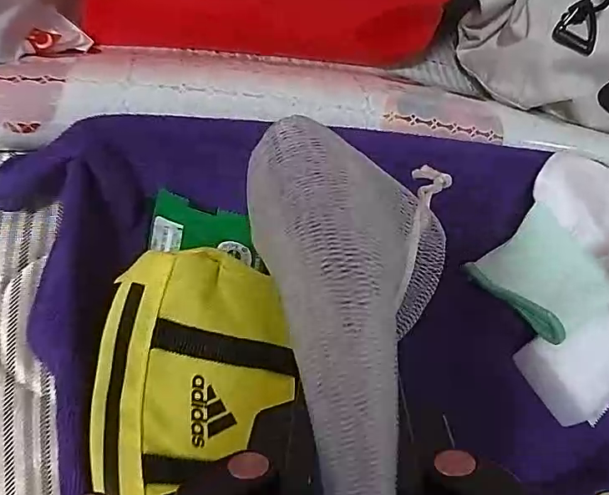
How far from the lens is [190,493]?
0.070 meters

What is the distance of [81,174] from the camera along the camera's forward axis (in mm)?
194

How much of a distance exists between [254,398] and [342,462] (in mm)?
106

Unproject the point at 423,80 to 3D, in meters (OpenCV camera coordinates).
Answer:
(0.086, -0.122, 0.354)

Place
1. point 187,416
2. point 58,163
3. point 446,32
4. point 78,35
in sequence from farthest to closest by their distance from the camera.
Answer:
point 446,32 → point 78,35 → point 58,163 → point 187,416

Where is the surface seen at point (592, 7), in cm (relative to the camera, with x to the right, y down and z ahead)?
(19.6, -16.6, 28.4)

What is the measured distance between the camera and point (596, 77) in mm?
312

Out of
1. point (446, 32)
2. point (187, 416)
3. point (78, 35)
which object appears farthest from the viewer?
point (446, 32)

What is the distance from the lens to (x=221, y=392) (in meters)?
0.177

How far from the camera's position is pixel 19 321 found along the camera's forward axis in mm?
195

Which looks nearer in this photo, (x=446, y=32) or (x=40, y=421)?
(x=40, y=421)

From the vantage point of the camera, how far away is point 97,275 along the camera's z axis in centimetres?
18.9

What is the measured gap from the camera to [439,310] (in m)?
0.251

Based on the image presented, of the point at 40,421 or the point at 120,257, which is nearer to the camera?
the point at 40,421

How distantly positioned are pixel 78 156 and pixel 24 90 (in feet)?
0.168

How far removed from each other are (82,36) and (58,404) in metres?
0.216

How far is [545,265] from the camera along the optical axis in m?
0.242

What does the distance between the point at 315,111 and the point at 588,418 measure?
20.8cm

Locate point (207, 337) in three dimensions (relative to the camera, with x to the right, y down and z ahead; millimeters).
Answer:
(-34, 32, 178)

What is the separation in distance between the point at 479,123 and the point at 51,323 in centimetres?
24.9

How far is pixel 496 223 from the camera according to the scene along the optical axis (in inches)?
11.24

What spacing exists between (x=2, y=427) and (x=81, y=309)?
6.5cm

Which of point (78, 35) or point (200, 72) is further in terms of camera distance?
point (78, 35)
